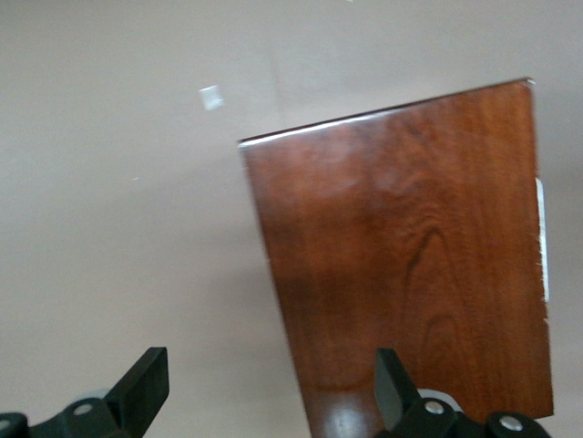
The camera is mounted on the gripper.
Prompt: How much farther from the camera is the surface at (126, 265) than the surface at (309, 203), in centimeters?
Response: around 23.7cm

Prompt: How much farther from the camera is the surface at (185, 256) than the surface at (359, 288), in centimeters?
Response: around 21.5cm

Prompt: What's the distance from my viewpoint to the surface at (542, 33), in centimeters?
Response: around 47.7cm

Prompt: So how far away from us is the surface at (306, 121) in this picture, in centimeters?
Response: around 50.7cm

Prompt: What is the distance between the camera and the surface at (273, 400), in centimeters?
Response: around 60.8cm

